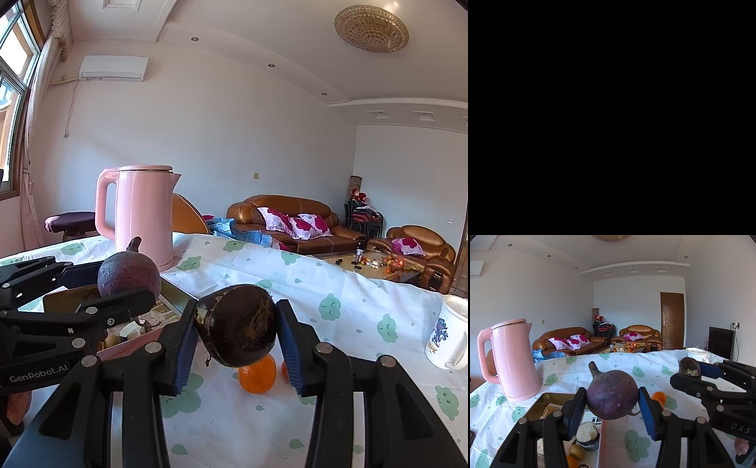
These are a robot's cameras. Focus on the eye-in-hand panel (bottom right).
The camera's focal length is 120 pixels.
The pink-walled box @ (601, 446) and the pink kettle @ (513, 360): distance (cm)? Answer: 30.1 cm
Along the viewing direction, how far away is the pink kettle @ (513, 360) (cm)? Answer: 24.9 cm
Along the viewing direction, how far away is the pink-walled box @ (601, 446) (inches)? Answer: 4.8 in
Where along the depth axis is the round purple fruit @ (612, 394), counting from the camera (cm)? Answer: 9.3 cm
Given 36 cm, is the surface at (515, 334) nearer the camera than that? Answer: yes
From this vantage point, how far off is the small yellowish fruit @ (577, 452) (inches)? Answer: 4.9 in
